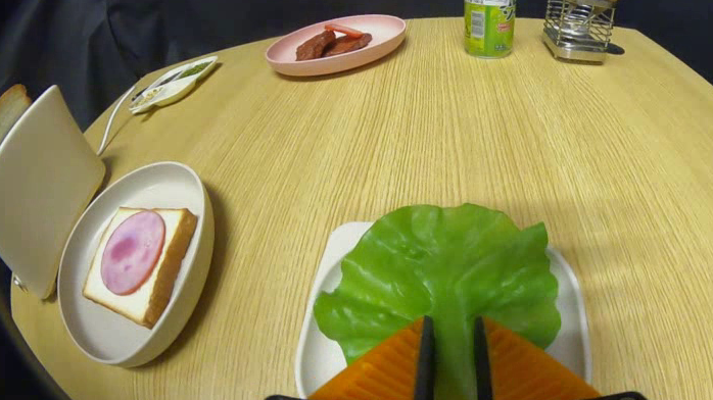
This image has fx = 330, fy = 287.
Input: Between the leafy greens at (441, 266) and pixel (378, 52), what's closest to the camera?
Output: the leafy greens at (441, 266)
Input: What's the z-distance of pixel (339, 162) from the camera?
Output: approximately 27.0cm
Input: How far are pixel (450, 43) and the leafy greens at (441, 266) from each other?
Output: approximately 41.7cm
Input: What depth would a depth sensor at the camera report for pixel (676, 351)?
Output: approximately 9.7cm
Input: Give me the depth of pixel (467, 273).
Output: approximately 14.9cm
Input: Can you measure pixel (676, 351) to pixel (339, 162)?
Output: approximately 27.8cm
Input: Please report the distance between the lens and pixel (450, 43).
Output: approximately 43.0cm
